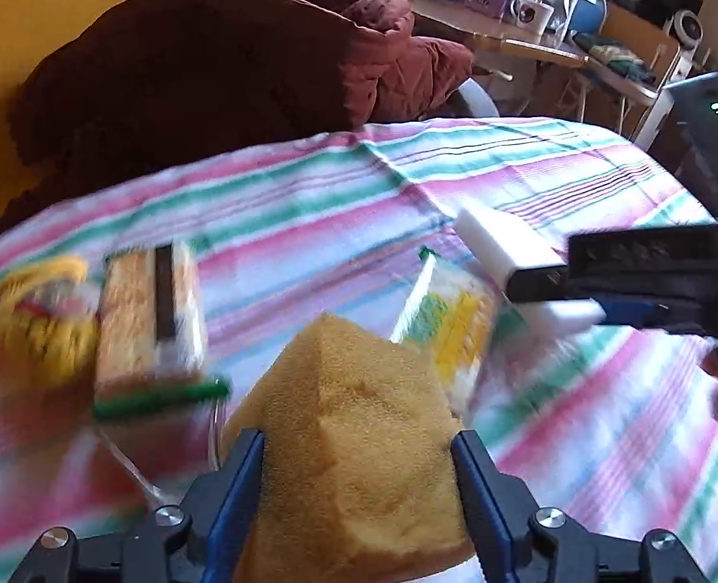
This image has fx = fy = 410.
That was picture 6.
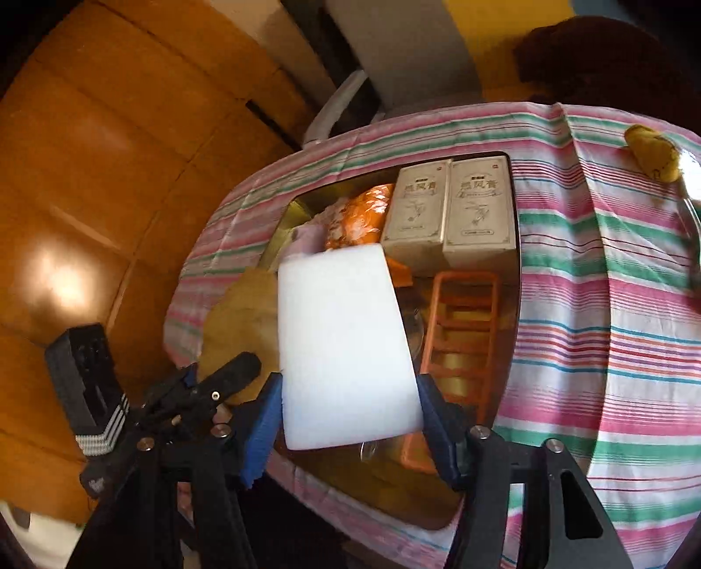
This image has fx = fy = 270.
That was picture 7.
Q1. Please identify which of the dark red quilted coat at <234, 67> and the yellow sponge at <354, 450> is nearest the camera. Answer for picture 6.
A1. the yellow sponge

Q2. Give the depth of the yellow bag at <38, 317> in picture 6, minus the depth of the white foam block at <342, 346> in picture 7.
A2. 2.0cm

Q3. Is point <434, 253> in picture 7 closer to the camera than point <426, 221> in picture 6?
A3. yes

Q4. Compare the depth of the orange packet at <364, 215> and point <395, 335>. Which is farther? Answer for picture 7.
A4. the orange packet at <364, 215>

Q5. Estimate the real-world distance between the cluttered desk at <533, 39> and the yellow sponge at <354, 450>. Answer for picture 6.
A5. 110.9cm

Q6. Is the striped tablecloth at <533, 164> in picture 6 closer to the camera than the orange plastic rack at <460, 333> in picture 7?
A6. no

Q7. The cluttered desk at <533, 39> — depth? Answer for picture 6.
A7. 83.5cm

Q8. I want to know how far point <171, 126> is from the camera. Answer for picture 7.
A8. 64.0cm

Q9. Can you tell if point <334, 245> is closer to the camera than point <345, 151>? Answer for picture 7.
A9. yes

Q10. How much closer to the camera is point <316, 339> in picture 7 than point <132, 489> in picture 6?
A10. 2.6cm

